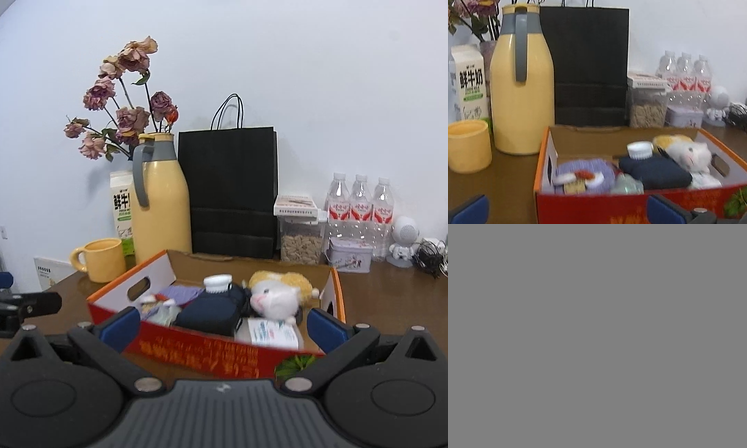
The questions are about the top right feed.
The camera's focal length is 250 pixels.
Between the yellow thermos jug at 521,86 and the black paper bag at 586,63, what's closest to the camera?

The yellow thermos jug

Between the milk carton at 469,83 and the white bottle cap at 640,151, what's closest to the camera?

The white bottle cap

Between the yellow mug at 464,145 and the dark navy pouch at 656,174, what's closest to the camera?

The dark navy pouch

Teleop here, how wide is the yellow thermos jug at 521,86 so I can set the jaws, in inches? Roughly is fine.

5 in

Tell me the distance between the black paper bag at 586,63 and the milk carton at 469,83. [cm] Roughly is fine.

29 cm

